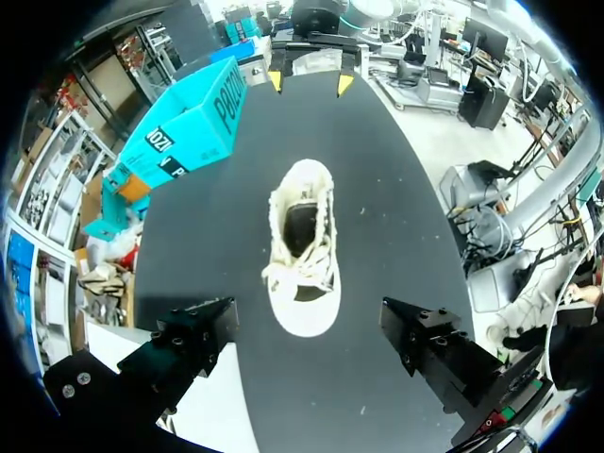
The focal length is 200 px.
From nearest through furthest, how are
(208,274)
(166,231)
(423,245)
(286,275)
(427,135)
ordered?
1. (286,275)
2. (423,245)
3. (208,274)
4. (166,231)
5. (427,135)

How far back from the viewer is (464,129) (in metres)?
1.283

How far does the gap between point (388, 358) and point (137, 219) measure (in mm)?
1801

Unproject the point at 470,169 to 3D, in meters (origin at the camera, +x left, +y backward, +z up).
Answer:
(-0.876, -0.764, 0.339)

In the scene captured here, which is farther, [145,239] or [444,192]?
[444,192]

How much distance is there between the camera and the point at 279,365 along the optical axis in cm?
24.6

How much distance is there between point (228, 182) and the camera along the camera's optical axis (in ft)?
1.289

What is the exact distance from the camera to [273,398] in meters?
0.224

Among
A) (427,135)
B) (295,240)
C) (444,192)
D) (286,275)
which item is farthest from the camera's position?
(427,135)

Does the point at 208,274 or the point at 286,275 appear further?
the point at 208,274

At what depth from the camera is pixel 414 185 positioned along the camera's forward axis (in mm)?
325

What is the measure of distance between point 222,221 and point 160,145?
24.3 centimetres

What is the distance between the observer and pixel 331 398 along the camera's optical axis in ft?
0.704

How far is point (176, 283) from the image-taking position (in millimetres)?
323

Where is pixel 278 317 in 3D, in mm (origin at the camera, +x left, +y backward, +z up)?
(35, -231, -105)

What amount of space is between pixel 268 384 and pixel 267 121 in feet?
1.873

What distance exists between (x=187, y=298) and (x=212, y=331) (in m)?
0.308

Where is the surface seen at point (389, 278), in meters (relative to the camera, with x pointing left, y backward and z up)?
(-0.122, -0.273, -0.068)

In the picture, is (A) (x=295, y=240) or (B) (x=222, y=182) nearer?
(A) (x=295, y=240)

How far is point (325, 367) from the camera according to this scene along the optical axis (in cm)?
23.7

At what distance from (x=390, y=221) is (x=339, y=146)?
191 mm

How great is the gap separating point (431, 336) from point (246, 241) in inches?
12.38

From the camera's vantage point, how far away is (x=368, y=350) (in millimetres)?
238
